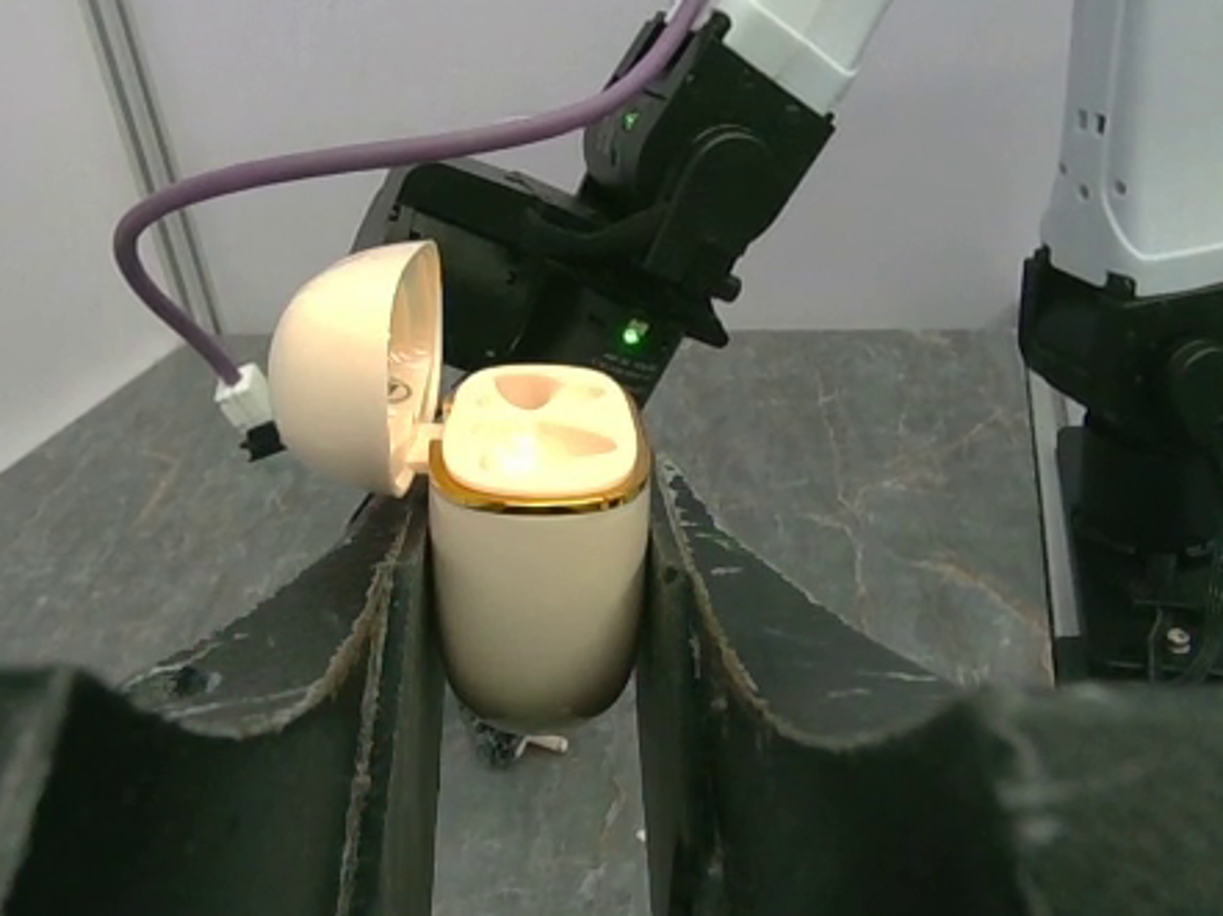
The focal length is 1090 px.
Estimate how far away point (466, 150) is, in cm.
35.7
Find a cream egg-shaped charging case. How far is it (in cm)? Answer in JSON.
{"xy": [535, 460], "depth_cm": 11.1}
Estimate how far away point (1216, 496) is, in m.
0.471
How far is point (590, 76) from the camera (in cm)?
81.8
